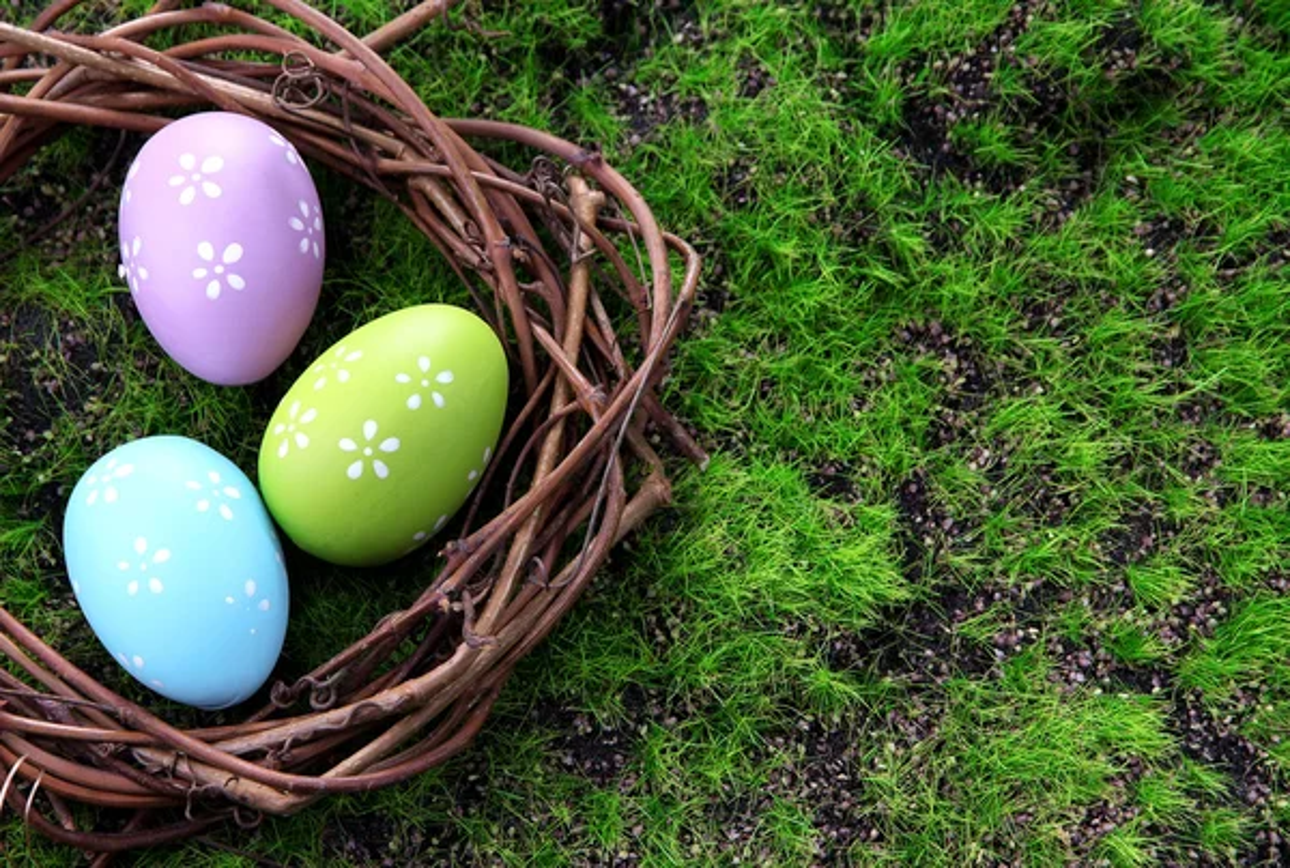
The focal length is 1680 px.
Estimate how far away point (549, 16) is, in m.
0.397
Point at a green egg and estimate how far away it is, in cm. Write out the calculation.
Location: (385, 435)
Edge pixels: (295, 542), (482, 321)
Size in pixels = √((482 - 295)² + (542 - 321)²) = 289 px
Real size ≈ 6.0 cm
Distance = focal length · real size / size in pixels = 1680 · 6.0 / 289 = 34.9 cm
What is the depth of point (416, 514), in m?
0.353
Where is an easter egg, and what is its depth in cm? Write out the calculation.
Location: (222, 246)
Edge pixels: (207, 114), (239, 383)
Size in pixels = √((239 - 207)² + (383 - 114)²) = 271 px
Real size ≈ 5.6 cm
Distance = focal length · real size / size in pixels = 1680 · 5.6 / 271 = 34.7 cm
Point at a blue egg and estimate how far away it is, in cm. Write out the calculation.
Location: (179, 570)
Edge pixels: (123, 445), (237, 701)
Size in pixels = √((237 - 123)² + (701 - 445)²) = 280 px
Real size ≈ 5.7 cm
Distance = focal length · real size / size in pixels = 1680 · 5.7 / 280 = 34.2 cm
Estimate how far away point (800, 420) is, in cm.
39.6
